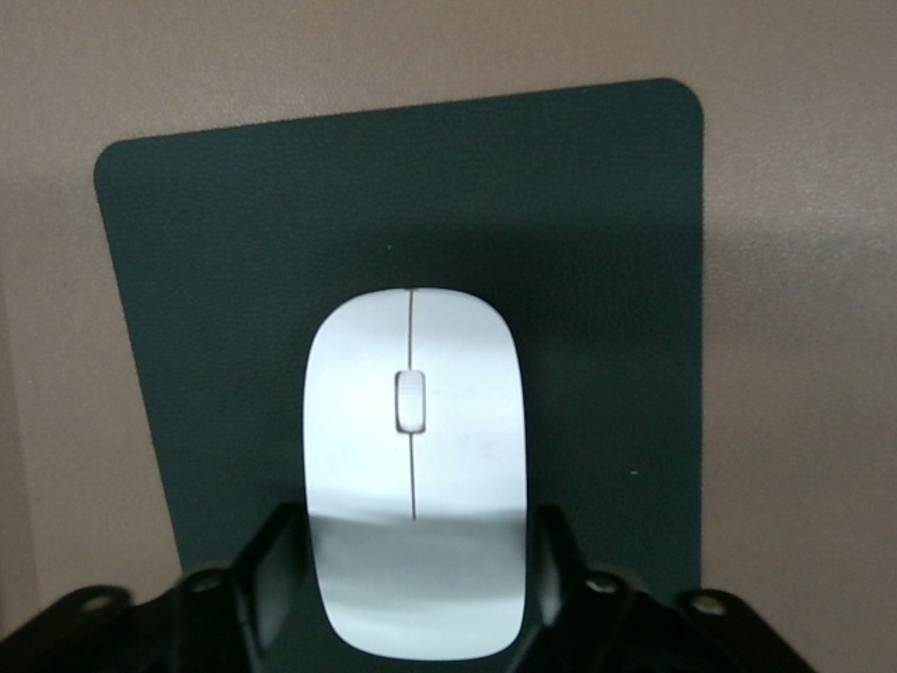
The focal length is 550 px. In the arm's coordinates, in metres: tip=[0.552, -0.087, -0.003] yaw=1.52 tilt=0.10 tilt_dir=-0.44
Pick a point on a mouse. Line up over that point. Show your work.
Mouse: at (415, 433)
Spot straight below the gripper: (418, 548)
Offset right in the picture ≈ 0.003 m
Offset up in the picture ≈ 0.045 m
Picture right, in the arm's axes = (cos(yaw), sin(yaw)) = (cos(1.52), sin(1.52)) = (0.051, 0.999)
Picture up, in the arm's axes = (-sin(yaw), cos(yaw)) = (-0.999, 0.051)
Move = offset right × picture right + offset up × picture up = 0.003 × (0.051, 0.999) + 0.045 × (-0.999, 0.051) = (-0.045, 0.005) m
New position = tip + move = (0.552, -0.087) + (-0.045, 0.005) = (0.507, -0.082) m
Length of the move = √((-0.045)² + 0.005²) = 0.045 m
Lined up before moving (within 0.02 m)? 0.045 ≥ 0.02, so no
